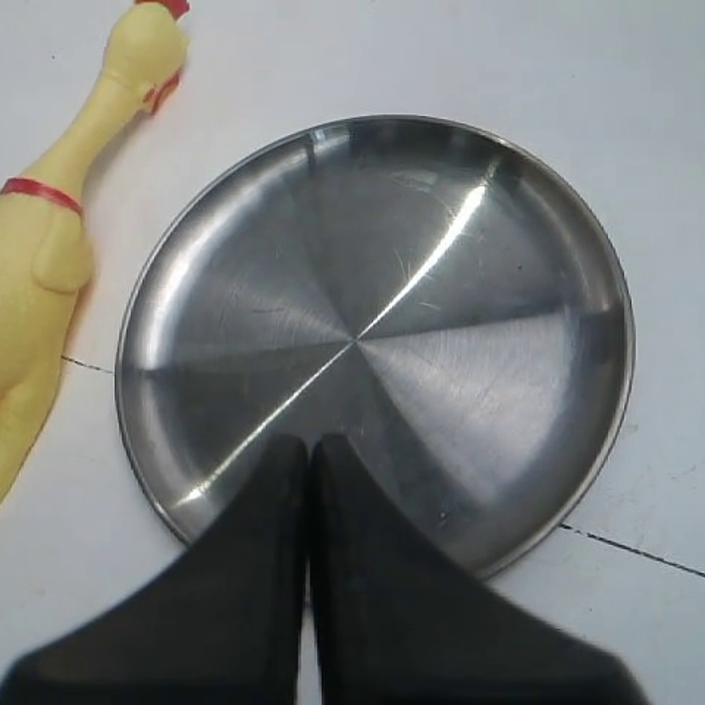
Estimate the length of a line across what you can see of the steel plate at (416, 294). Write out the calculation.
Actual size ~ 27.2 cm
Edge pixels: (127, 310), (633, 368)
Size in pixels = sqrt((633 - 127)**2 + (368 - 310)**2) = 509 px
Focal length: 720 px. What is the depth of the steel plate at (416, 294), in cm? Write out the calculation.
Distance from the camera = focal length * actual size / size in pixels = 720 * 27.2 / 509 = 38.5 cm
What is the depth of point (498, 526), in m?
0.329
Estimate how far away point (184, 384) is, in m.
0.407
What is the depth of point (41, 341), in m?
0.397
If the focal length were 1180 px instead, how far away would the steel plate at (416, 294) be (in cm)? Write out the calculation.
Distance from the camera = focal length * actual size / size in pixels = 1180 * 27.2 / 509 = 63.1 cm
